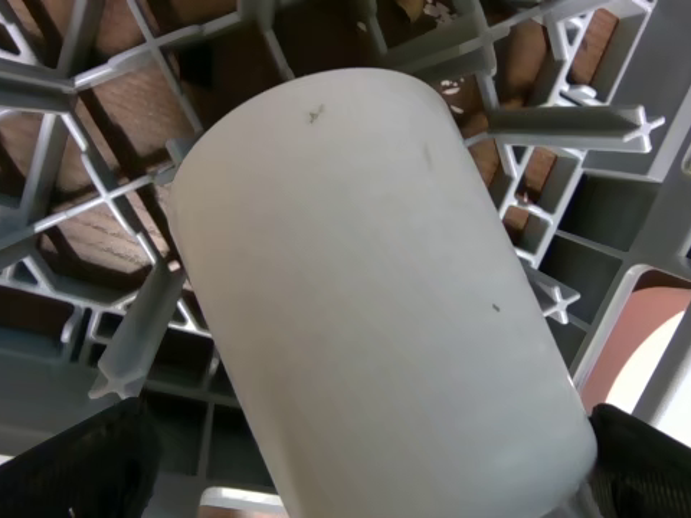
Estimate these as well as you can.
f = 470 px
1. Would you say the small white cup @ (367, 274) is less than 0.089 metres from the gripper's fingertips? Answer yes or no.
yes
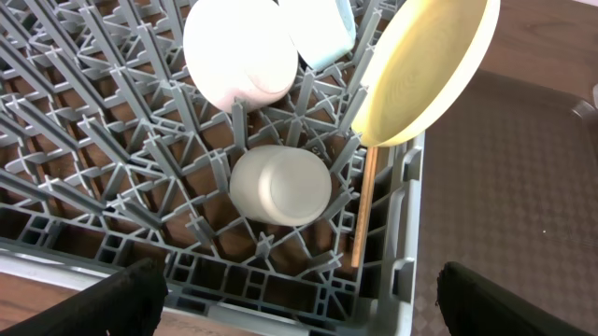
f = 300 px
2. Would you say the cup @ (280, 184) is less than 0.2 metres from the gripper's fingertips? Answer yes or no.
yes
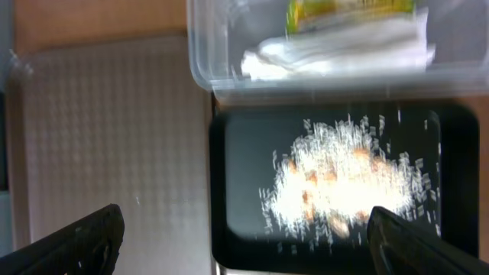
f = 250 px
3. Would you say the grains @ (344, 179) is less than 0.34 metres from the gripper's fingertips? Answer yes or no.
yes
